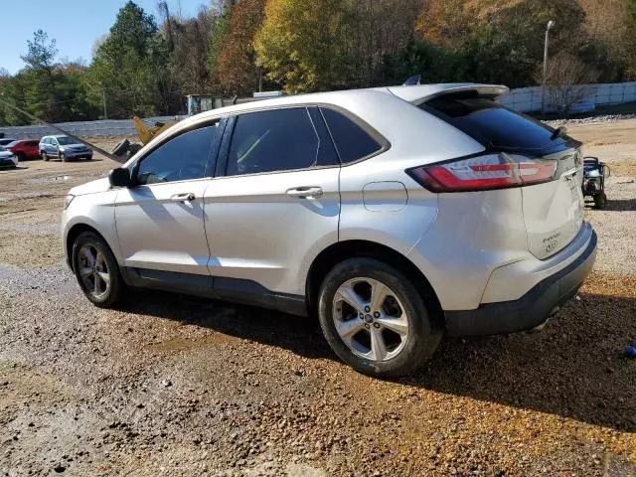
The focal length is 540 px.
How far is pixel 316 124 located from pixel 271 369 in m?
1.68

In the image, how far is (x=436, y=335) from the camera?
126 inches

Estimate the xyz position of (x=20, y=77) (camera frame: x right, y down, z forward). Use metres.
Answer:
(-36.62, -19.87, 66.56)

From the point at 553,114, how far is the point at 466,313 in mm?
53800

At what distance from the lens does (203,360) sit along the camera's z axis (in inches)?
154

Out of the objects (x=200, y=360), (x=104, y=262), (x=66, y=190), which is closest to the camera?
(x=200, y=360)

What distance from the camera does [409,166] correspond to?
3.07 meters

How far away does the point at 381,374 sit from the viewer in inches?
134

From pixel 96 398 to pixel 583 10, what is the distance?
72176 millimetres

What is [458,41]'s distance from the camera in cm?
5950

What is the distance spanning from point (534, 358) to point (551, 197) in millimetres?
1132

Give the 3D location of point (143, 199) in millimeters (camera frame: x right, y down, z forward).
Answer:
(-1428, -321, 4430)

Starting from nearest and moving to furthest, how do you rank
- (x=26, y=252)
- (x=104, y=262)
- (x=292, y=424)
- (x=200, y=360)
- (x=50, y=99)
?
(x=292, y=424) → (x=200, y=360) → (x=104, y=262) → (x=26, y=252) → (x=50, y=99)

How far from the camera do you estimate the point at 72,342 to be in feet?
14.4

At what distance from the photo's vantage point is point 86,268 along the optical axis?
5.20 metres

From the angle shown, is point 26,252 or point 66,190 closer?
point 26,252

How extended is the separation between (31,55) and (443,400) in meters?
75.1

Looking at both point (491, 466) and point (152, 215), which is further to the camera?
point (152, 215)

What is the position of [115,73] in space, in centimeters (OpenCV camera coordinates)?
(-2629, -2151, 7031)

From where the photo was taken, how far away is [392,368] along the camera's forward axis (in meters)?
3.33

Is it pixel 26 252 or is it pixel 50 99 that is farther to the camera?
pixel 50 99

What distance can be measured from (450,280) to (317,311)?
3.75 feet

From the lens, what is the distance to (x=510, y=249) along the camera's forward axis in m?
2.93
